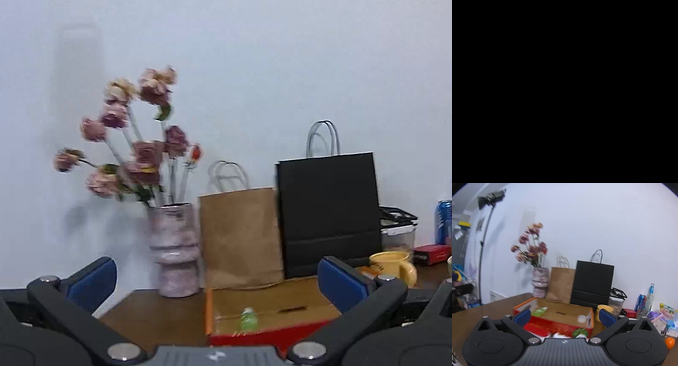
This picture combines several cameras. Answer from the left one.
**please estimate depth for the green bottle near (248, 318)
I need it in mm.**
I'd say 519 millimetres.

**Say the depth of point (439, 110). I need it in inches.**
Approximately 32.3 inches.

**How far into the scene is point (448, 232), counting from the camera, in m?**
Maybe 0.754 metres.

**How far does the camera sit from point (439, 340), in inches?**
The depth is 2.1 inches.

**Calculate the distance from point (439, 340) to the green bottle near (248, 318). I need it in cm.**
50.7 centimetres

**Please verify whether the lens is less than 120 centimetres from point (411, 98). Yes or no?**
yes

